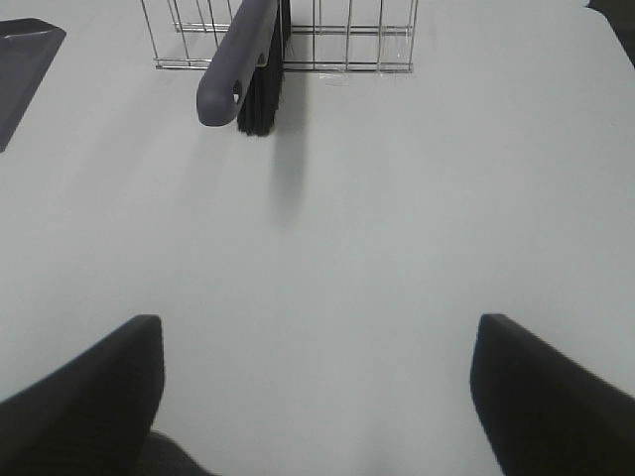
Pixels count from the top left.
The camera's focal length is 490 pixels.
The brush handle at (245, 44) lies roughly 309 mm from the fingertips.
